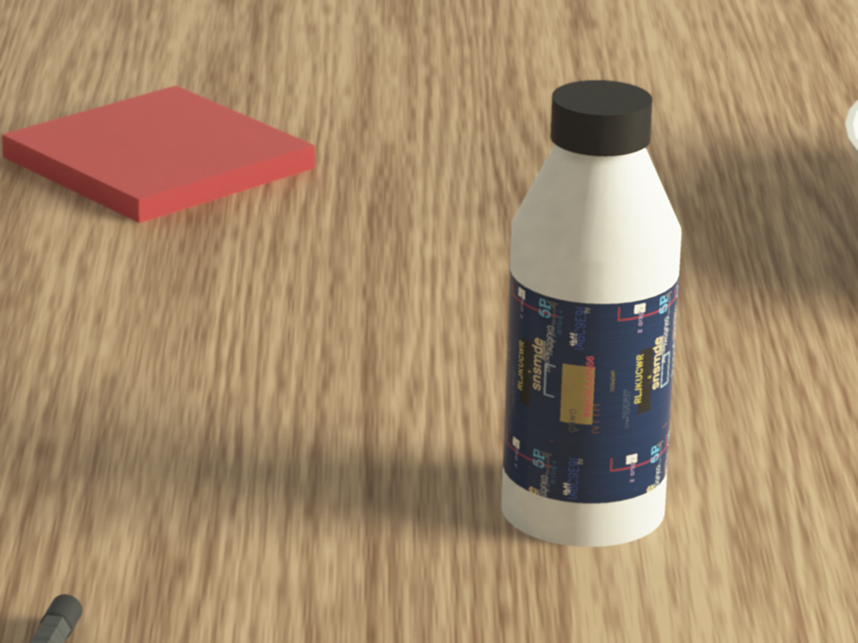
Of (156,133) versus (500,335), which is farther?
(156,133)

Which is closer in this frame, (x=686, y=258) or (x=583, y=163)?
(x=583, y=163)

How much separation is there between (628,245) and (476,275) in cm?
22.9

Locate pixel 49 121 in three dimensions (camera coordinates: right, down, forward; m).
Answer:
(-0.151, -0.080, 1.278)

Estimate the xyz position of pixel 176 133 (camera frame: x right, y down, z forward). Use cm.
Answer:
(-10.0, -7.4, 126.8)

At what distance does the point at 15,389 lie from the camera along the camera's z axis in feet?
3.53

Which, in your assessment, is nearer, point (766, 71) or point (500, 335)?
point (500, 335)

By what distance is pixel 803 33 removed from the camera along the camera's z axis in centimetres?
142.3

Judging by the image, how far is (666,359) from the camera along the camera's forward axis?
3.191 feet

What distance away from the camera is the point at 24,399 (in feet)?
3.51

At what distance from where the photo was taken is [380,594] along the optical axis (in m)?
0.95

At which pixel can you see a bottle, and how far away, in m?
(591, 327), 0.954 m

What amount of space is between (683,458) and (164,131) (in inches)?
12.59

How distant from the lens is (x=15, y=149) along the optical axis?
1259 millimetres

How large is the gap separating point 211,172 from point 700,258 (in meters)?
0.19

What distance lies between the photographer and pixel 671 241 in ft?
3.14

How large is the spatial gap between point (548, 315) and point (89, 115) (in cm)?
37.9

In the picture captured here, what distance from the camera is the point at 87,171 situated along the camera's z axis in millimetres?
1229
